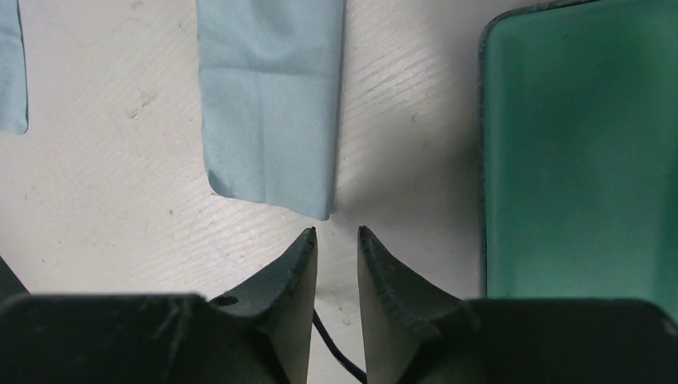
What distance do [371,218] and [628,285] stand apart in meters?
0.104

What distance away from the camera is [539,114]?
122mm

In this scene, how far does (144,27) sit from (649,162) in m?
0.214

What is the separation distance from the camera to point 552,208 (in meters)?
0.130

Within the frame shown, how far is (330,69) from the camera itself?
14.1cm

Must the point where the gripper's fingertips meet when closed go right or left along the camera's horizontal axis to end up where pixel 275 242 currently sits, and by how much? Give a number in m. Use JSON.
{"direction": "left", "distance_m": 0.031}

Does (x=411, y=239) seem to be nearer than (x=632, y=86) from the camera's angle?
No

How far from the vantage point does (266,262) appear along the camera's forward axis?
0.185 metres

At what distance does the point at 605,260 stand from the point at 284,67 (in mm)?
150

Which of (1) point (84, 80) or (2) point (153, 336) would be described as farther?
(1) point (84, 80)

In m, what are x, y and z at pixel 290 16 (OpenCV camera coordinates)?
(-0.019, -0.071, 0.139)

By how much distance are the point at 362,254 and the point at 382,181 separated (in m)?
0.046

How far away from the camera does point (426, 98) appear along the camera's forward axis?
0.441ft

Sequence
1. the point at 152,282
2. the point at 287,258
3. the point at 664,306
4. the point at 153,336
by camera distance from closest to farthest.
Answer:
1. the point at 153,336
2. the point at 287,258
3. the point at 664,306
4. the point at 152,282

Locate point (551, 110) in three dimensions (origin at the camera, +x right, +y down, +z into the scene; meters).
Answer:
(0.076, -0.028, 0.121)

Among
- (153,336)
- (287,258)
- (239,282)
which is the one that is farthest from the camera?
(239,282)

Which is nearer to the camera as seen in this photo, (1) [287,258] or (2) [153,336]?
(2) [153,336]

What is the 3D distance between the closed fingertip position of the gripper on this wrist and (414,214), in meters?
0.036

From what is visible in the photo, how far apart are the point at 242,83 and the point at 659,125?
6.22 inches

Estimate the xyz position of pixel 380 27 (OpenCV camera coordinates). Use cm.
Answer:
(1.7, -6.2, 13.1)

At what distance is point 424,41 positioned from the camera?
0.421 ft

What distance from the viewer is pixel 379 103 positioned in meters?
0.141

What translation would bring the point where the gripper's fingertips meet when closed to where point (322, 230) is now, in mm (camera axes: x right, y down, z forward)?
(-6, 1, 19)

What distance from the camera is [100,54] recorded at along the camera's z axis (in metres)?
0.174

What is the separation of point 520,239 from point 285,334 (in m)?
0.111

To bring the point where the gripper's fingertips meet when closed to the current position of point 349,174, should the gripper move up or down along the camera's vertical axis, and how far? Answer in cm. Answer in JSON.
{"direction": "up", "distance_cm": 2.5}

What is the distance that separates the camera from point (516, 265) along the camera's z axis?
140mm
